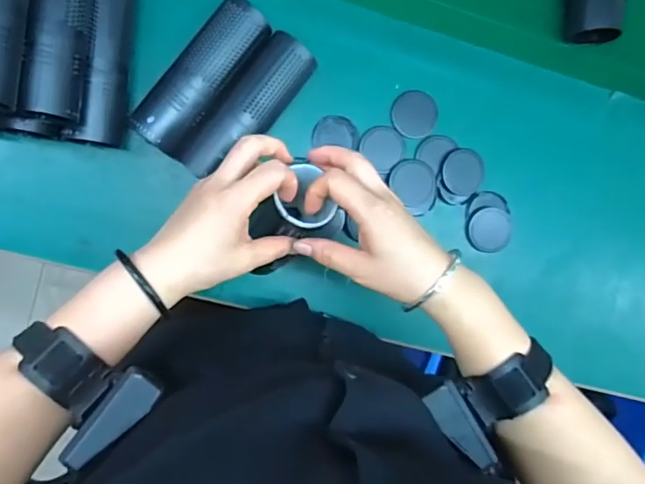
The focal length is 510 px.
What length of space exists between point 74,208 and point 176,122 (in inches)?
5.84

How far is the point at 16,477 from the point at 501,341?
1.062 ft

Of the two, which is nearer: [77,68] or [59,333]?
[59,333]

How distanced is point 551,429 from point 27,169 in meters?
0.52

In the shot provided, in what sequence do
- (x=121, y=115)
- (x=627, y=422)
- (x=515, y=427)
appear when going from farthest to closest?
(x=627, y=422) → (x=121, y=115) → (x=515, y=427)

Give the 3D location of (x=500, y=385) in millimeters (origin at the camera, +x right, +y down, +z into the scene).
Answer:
(121, 98, 348)

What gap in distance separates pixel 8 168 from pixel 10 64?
15.6 centimetres

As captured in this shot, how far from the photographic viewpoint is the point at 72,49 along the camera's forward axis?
0.43 metres

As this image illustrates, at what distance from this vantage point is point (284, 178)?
0.36m

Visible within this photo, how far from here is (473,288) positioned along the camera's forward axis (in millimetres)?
365

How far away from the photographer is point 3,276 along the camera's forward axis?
1254 mm

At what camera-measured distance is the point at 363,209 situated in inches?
14.11

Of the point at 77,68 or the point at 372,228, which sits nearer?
the point at 372,228

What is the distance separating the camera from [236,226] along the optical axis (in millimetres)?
354

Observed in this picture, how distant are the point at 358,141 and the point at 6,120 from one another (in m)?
0.34

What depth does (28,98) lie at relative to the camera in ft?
1.35

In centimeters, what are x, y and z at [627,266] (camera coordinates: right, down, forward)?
(36.6, 2.9, 61.4)

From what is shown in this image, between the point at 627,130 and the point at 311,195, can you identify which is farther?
the point at 627,130

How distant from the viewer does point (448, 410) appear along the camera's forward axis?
35.8cm

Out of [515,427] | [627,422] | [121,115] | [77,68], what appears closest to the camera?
[515,427]

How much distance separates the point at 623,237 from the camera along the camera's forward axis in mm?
613

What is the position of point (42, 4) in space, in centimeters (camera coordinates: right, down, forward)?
(-22.7, -19.2, 40.8)

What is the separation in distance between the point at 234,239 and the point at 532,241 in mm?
381
